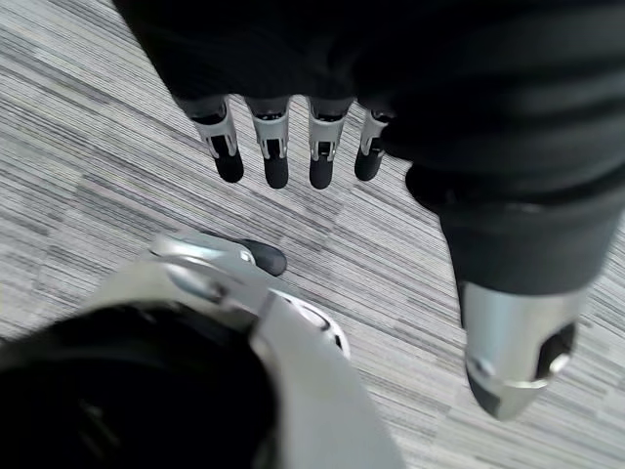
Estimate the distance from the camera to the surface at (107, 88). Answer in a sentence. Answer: That's 538 millimeters.
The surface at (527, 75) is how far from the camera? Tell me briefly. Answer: 38 millimeters, roughly.
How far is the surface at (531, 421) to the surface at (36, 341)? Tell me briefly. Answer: Somewhere around 954 millimeters.
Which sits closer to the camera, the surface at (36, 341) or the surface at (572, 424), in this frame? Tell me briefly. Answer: The surface at (36, 341).
